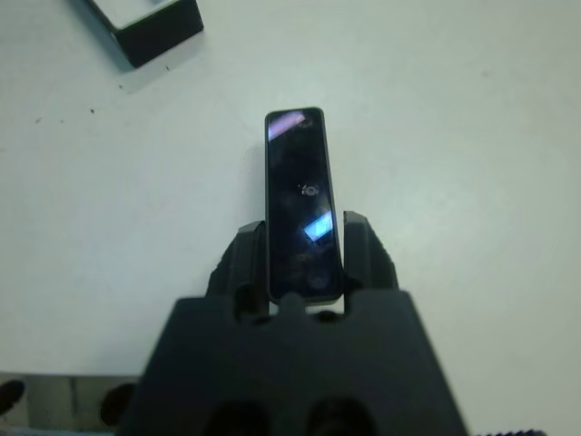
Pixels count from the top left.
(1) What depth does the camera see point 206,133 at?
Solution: 14.9 centimeters
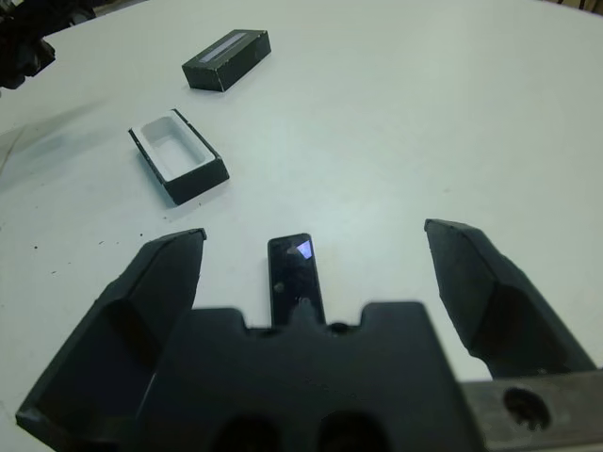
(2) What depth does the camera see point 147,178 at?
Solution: 25.1 centimeters
